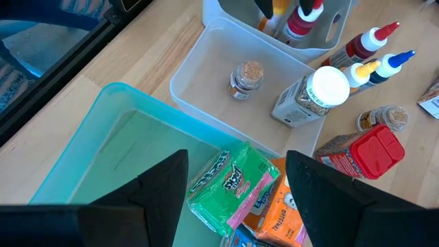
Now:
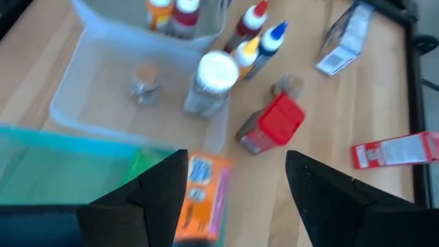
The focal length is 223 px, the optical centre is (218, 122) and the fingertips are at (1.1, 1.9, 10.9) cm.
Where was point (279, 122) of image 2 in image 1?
[374, 154]
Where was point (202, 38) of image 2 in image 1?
[311, 49]
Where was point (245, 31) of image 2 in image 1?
[356, 52]
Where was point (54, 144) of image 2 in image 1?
[158, 113]
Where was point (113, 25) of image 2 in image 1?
[231, 21]
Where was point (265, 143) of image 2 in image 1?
[353, 170]
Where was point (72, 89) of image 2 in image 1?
[186, 70]
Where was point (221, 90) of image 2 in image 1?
[326, 106]
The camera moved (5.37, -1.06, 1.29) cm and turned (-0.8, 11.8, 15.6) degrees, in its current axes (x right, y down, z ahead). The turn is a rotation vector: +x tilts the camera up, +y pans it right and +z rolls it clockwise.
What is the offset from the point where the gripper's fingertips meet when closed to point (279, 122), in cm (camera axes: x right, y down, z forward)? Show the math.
Same point in image 1: (374, 154)
Lens distortion: small
Without the rotation = (374, 154) rotated by (0.8, -11.8, -15.6) degrees = (316, 115)
Shift in x = 316 - 279 = 37 px
Pixels from centre = 316 - 218 = 98 px
Depth = (focal length × move right - pixels from centre × move ahead) / shift = (223 × 5.37 - 98 × 1.29) / 37 = (1197.51 - 126.42) / 37 = 1071.09 / 37 = 28.9 cm
Right of the camera = (x - centre x) × depth / focal length = (279 - 218) × 28.9 / 223 = 7.9 cm
Down from the camera = (y - centre y) × depth / focal length = (122 - 122) × 28.9 / 223 = 0.0 cm
Offset = (right, down, depth) - fingertips = (7.9, 0.0, 28.9) - (1.1, 1.9, 10.9) = (6.8, -1.9, 18.0) cm
Between the fingers? no
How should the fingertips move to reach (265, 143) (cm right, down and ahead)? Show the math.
Same point in image 1: (353, 170)
Lens distortion: small
Without the rotation = (353, 170) rotated by (0.8, -11.8, -15.6) degrees = (303, 134)
Shift in x = 303 - 265 = 38 px
Pixels from centre = 303 - 218 = 85 px
Depth = (focal length × move right - pixels from centre × move ahead) / shift = (223 × 5.37 - 85 × 1.29) / 38 = (1197.51 - 109.65) / 38 = 1087.86 / 38 = 28.6 cm
Right of the camera = (x - centre x) × depth / focal length = (265 - 218) × 28.6 / 223 = 6.0 cm
Down from the camera = (y - centre y) × depth / focal length = (143 - 122) × 28.6 / 223 = 2.7 cm
Offset = (right, down, depth) - fingertips = (6.0, 2.7, 28.6) - (1.1, 1.9, 10.9) = (4.9, 0.8, 17.7) cm
Between the fingers? no
